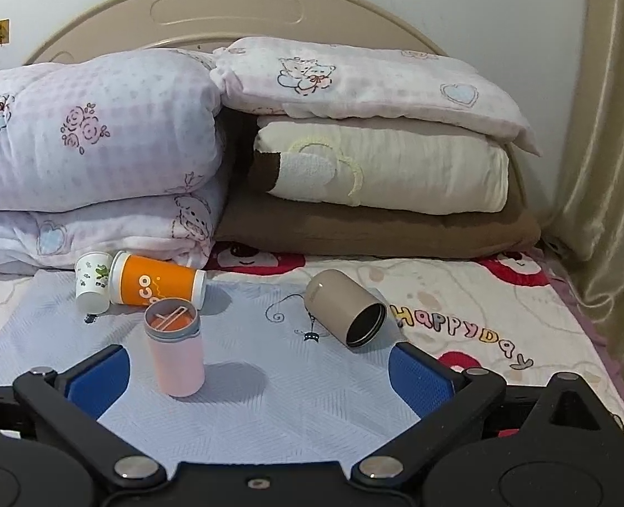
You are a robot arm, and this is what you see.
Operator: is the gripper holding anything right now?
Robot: No, it's empty.
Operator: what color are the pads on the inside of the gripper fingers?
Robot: The pads are blue.
Operator: How far is the orange cup near 156,286 from the beige cup near 346,308, in centimeters? A rough figure will do.
Robot: 27 cm
Operator: What distance is the tilted small white printed cup near 93,280 from the camera at, in centimeters? A rough figure will do.
Robot: 55 cm
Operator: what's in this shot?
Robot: A robot gripper is over a bed with several cups and a cylindrical container on it, with pillows and folded bedding stacked behind them.
